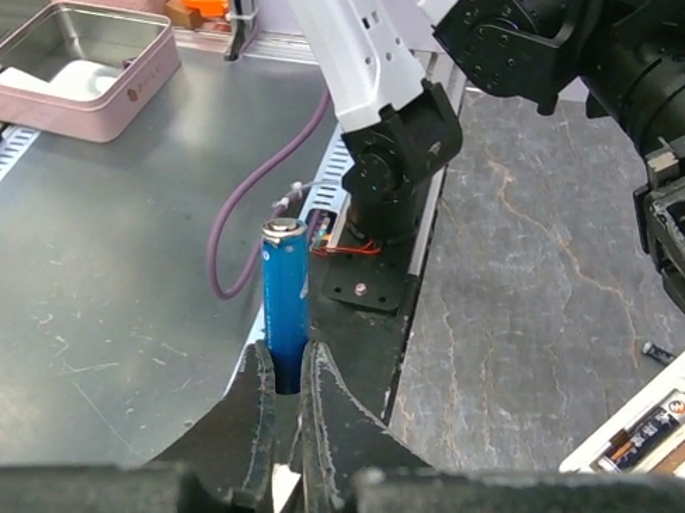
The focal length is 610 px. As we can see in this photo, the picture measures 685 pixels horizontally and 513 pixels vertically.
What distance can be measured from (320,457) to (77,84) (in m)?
0.813

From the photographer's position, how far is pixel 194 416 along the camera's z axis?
46.9 cm

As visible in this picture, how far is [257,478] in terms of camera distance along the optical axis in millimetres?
68

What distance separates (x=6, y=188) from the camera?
0.638 m

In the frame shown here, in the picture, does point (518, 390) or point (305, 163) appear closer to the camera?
point (518, 390)

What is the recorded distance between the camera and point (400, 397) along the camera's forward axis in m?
0.486

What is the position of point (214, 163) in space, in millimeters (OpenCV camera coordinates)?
(-142, -102, 664)

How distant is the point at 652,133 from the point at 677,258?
7.5cm

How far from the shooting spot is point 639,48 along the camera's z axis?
1.026ft

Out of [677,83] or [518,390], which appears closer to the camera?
[677,83]

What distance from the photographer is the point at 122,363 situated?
499 millimetres

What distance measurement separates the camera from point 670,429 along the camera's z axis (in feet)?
0.767

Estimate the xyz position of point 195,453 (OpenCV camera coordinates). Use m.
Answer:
(-0.020, 0.026, 0.079)

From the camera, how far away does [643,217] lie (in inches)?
10.95

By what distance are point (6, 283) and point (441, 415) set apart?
0.418 meters

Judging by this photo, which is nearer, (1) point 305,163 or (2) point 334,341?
(2) point 334,341

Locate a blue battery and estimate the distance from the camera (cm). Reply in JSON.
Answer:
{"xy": [284, 296], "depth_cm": 13.2}

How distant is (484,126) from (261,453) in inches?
26.26
